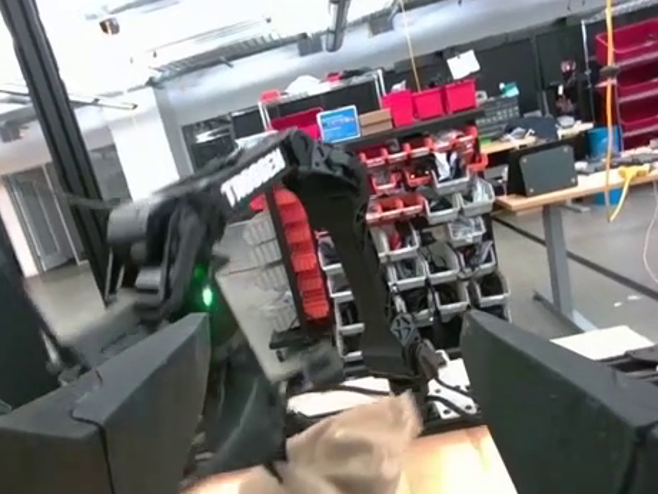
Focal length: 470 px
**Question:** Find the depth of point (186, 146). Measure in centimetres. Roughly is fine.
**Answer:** Point (186, 146) sits about 547 centimetres away.

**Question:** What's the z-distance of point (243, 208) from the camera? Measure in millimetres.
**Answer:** Around 403 millimetres.

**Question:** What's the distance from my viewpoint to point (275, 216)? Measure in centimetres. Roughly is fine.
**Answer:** It's about 270 centimetres away.

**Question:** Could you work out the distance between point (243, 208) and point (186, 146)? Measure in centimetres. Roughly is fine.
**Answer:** Straight line: 546 centimetres.

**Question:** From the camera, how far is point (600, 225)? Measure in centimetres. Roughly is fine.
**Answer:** Around 381 centimetres.

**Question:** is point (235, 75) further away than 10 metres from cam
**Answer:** no

